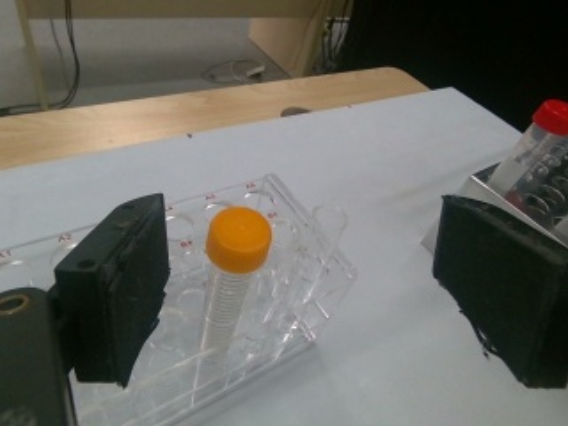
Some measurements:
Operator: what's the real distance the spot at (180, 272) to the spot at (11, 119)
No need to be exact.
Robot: Approximately 0.30 meters.
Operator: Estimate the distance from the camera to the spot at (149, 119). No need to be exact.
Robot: Approximately 0.39 meters.
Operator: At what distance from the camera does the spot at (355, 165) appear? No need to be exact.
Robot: Approximately 0.37 meters.
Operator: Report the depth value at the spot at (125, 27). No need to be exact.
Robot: Approximately 2.05 meters.
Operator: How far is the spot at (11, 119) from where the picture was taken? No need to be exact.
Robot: Approximately 0.34 meters.
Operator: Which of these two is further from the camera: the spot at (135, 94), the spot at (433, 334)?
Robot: The spot at (135, 94).
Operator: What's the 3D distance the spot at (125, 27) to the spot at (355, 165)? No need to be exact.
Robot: Approximately 2.15 meters.
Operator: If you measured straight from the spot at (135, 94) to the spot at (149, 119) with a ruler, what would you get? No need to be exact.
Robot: Approximately 1.38 meters.
